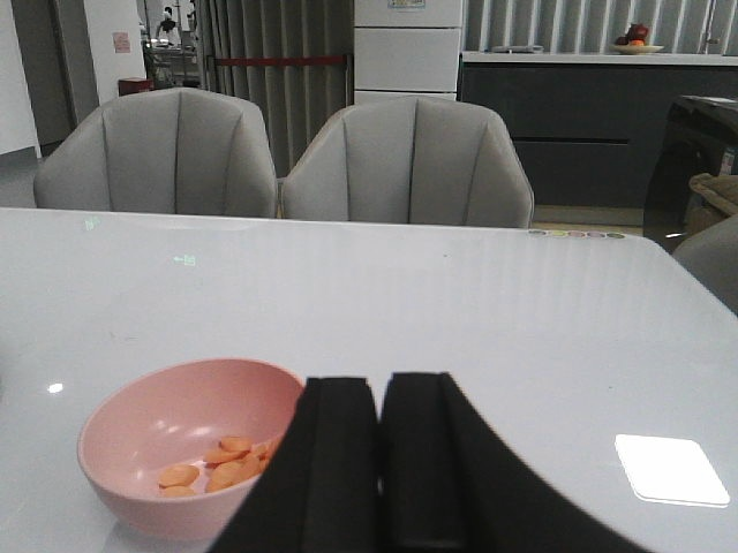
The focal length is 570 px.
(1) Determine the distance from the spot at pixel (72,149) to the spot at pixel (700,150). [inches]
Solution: 70.2 in
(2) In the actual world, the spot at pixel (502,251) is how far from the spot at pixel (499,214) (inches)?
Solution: 11.5 in
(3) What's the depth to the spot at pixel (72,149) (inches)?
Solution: 45.3 in
